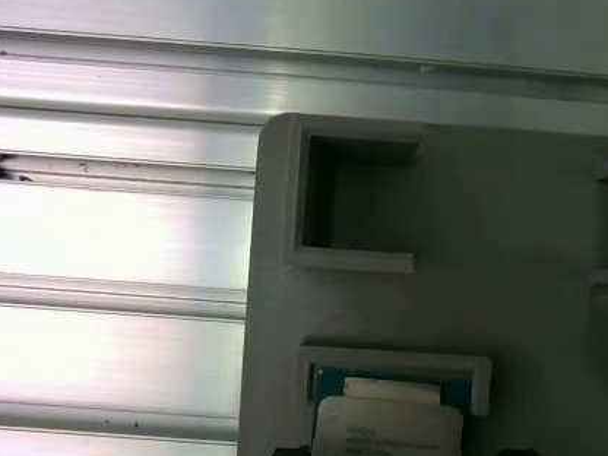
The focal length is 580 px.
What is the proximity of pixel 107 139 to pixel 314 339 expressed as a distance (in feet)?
0.31

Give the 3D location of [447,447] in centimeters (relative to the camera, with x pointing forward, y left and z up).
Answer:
(16.2, -4.2, -6.4)

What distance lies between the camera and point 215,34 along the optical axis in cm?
19.4

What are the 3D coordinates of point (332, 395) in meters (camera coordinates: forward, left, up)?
(0.168, -0.009, -0.049)

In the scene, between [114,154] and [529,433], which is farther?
[114,154]

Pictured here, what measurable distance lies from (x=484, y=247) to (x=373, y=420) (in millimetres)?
63

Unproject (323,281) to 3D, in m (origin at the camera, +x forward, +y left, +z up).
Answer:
(0.182, -0.007, -0.017)

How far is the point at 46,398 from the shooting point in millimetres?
196

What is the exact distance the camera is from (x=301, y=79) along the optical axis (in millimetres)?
191

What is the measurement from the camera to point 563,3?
0.603 ft

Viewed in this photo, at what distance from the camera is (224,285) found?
191 millimetres

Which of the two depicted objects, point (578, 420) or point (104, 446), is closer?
point (578, 420)

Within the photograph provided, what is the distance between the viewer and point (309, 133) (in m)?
0.15

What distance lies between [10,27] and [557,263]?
192mm

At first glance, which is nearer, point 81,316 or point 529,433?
point 529,433

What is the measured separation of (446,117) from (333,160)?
1.64 inches

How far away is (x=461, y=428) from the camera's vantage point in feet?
0.53

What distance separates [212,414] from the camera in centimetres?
19.0

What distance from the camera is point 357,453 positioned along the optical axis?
164 millimetres

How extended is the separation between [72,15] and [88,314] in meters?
0.10

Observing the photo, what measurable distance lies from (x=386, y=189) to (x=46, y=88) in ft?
0.38
